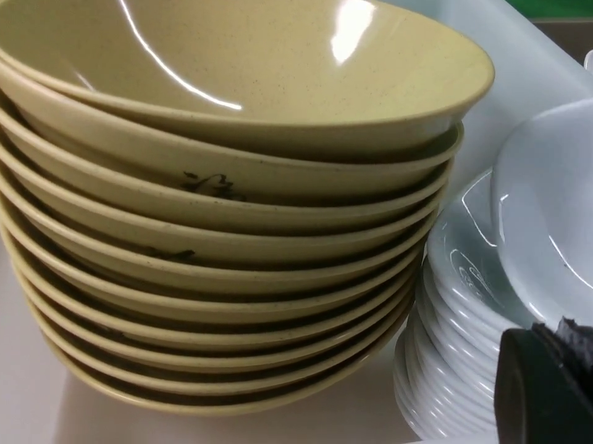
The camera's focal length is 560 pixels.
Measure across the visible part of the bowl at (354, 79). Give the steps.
Physical size ~ 18.2 cm
Opposite edges: (34, 81), (492, 81)
Apparent size = 492 - 34 = 458 px
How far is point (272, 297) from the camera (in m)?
0.22
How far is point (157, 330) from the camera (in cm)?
21.5
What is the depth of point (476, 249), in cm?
26.9
